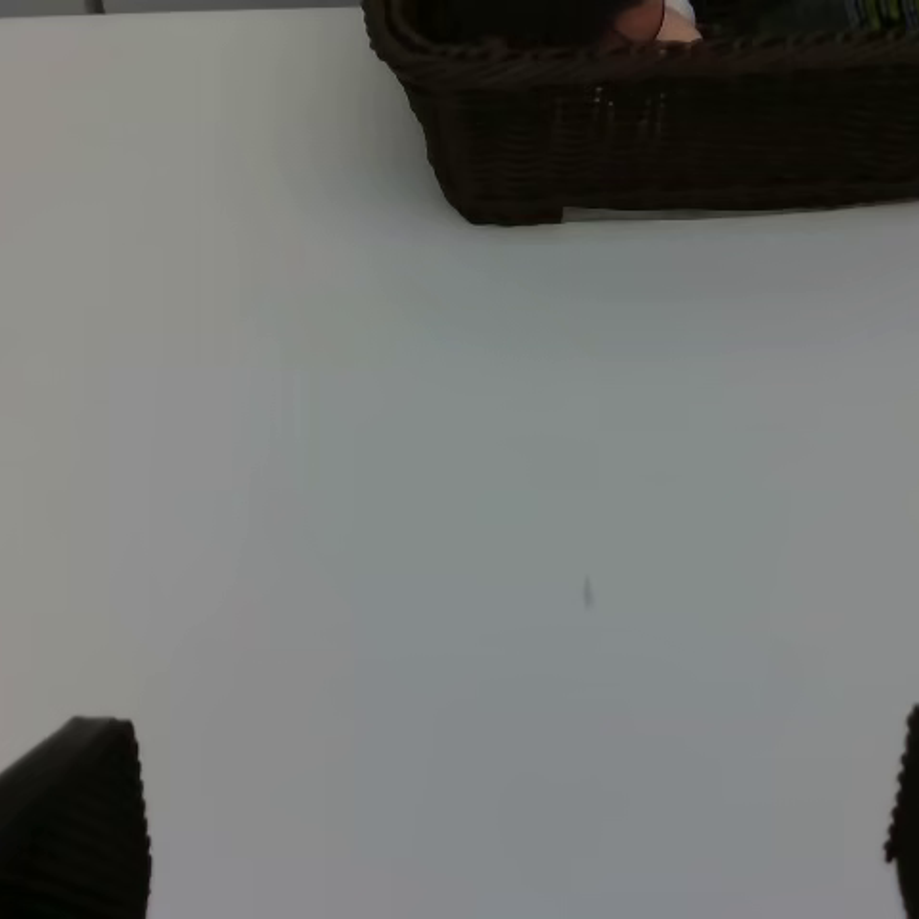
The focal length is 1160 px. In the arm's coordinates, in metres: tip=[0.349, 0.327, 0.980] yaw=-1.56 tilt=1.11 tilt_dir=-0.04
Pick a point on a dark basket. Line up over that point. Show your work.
Dark basket: at (726, 123)
Where the gripper would land: below the image
Gap right in the image ≈ 0.106 m
Gap up in the image ≈ 0.341 m
Image right, in the arm's axes = (cos(yaw), sin(yaw)) = (cos(-1.56), sin(-1.56)) = (0.011, -1.000)
Image up, in the arm's axes = (-sin(yaw), cos(yaw)) = (1.000, 0.011)
Move = gap right × image right + gap up × image up = 0.106 × (0.011, -1.000) + 0.341 × (1.000, 0.011) = (0.342, -0.102) m
Goal = tip + move = (0.349, 0.327) + (0.342, -0.102) = (0.691, 0.225) m
Distance to move = √(0.342² + (-0.102)²) = 0.357 m
Lined up before moving (within 0.02 m)? 0.357 ≥ 0.02, so no
